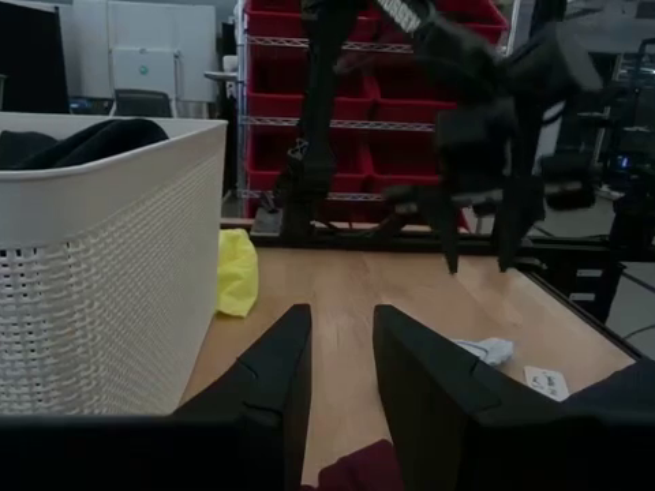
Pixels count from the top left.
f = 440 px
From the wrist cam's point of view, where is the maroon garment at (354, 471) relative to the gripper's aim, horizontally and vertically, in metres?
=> right 0.021 meters, down 0.186 meters
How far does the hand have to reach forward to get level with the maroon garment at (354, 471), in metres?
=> approximately 0.131 meters
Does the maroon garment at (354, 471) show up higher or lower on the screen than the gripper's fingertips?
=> lower
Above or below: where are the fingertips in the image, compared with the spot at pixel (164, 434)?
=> above
